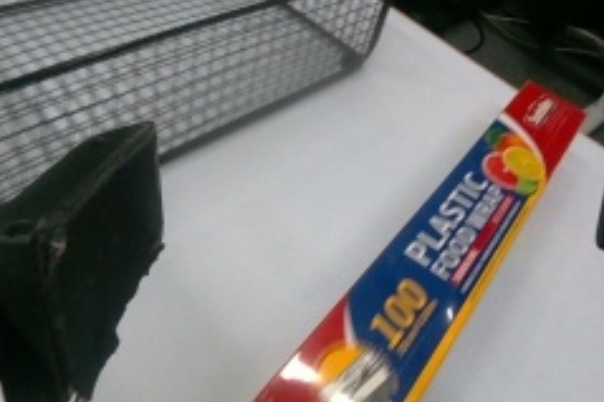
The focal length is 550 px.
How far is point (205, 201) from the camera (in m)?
0.345
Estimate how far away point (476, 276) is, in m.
0.282
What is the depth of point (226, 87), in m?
0.430
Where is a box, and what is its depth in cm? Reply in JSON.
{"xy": [448, 256], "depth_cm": 28.8}
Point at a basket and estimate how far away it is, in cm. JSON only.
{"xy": [104, 16], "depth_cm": 46.1}
